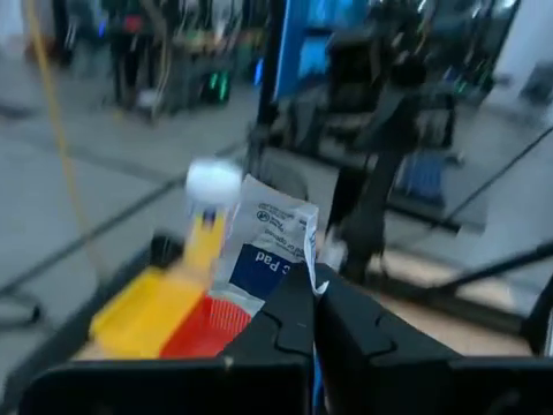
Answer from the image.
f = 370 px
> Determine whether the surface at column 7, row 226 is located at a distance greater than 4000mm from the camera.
No.
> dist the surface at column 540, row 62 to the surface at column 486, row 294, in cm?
518.9
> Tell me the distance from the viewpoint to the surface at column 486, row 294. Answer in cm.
83.3
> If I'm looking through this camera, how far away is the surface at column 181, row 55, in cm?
449.3
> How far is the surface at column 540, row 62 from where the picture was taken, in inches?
184.3
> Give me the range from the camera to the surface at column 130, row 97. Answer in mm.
4414
